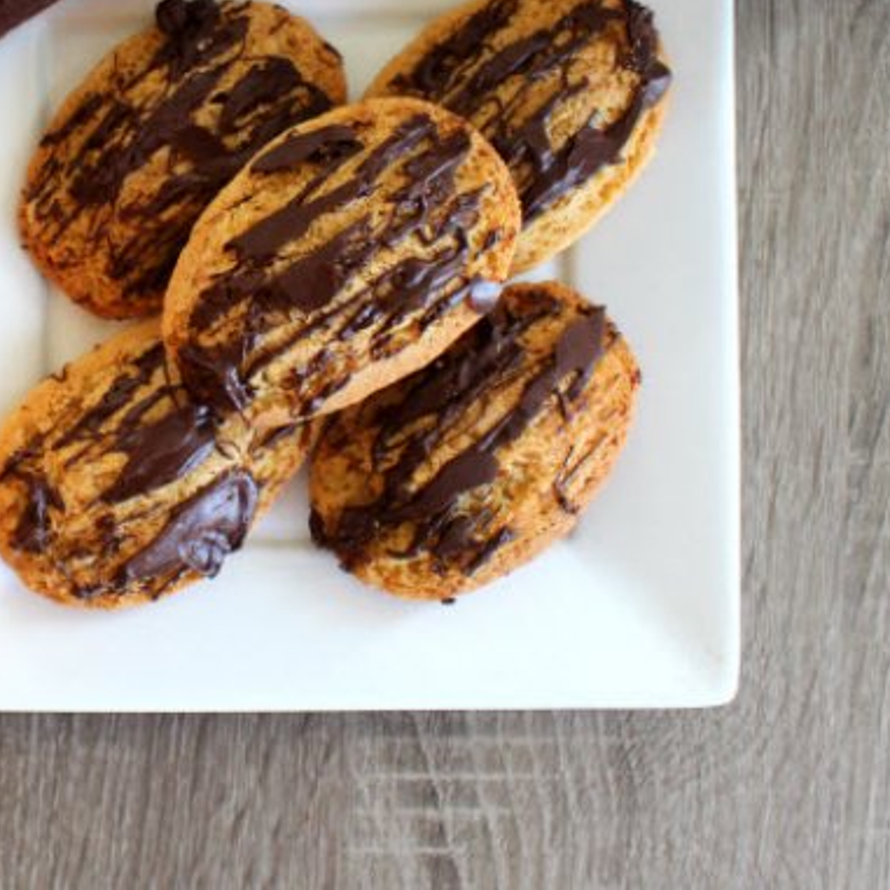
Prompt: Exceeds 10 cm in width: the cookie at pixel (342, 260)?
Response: no

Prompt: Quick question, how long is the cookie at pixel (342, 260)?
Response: about 7.5 cm

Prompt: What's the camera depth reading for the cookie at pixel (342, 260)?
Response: about 44.1 cm

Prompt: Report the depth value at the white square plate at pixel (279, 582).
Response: about 49.3 cm

